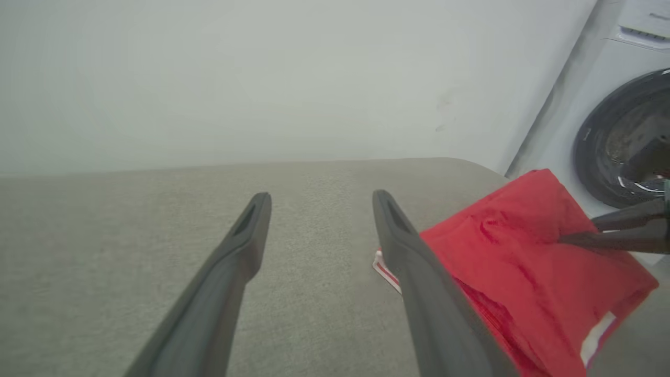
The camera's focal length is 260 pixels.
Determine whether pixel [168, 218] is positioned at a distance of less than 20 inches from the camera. Yes.
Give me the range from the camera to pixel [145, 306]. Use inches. Estimated at 7.4 inches.
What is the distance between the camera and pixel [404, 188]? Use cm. Approximately 42.0 centimetres.
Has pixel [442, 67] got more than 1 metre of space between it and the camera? No.
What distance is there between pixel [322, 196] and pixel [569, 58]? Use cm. roughly 114.5 centimetres
